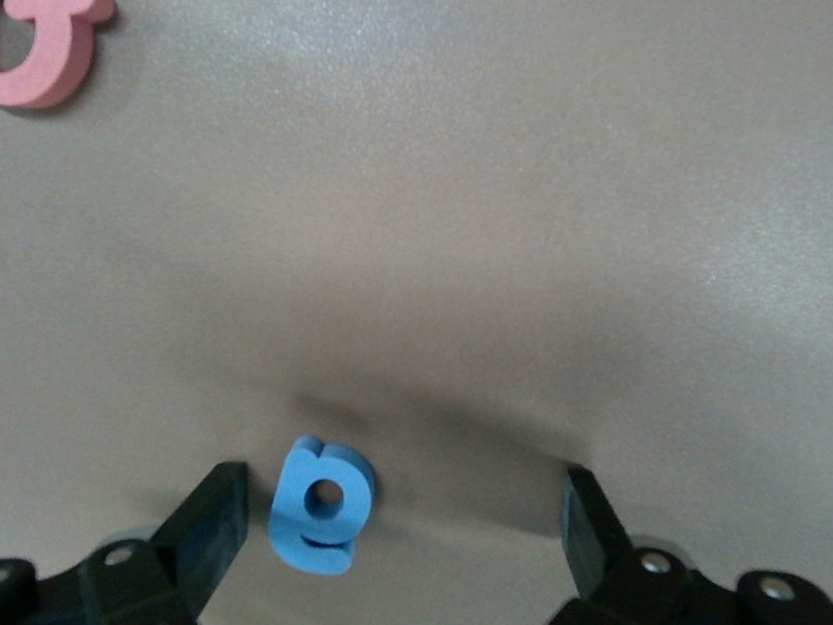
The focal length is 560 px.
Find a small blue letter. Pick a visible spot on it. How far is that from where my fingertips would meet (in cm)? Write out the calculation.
Where the fingertips would meet: at (404, 496), depth ≈ 16.4 cm
Small blue letter: at (312, 532), depth ≈ 14.0 cm
Ahead = object depth − fingertip depth = 14.0 − 16.4 = -2.4 cm
Right of the fingertips ≈ -2.2 cm
Down from the fingertips ≈ 0.0 cm
Distance = √(ahead² + right² + down²) = √((-2.4)² + (-2.2)² + 0.0²) = 3.3 cm
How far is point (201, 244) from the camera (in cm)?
13.3
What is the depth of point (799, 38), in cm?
12.5
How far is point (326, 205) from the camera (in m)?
0.13
